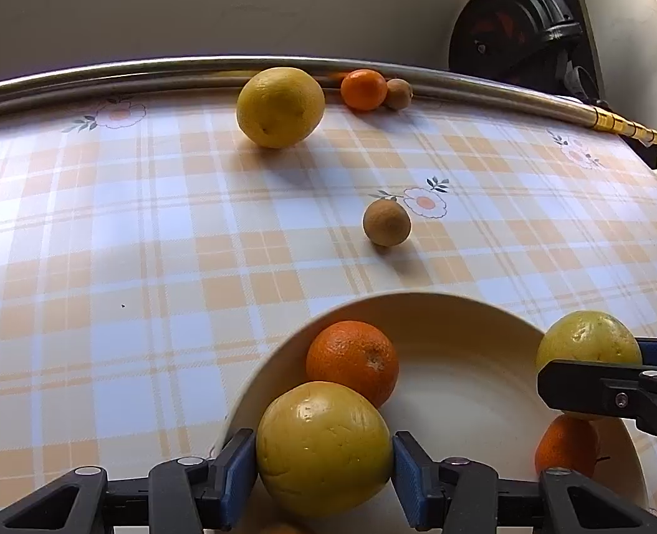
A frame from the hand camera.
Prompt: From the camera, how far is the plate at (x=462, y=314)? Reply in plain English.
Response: Seen from the camera, the plate at (x=462, y=314) lies at a depth of 0.215 metres.

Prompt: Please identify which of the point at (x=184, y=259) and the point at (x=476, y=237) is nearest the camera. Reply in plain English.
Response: Comparing the point at (x=184, y=259) with the point at (x=476, y=237), the nearer to the camera is the point at (x=184, y=259).

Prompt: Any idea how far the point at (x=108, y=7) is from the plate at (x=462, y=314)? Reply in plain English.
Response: The 3D distance between the point at (x=108, y=7) and the plate at (x=462, y=314) comes to 1.301 metres.

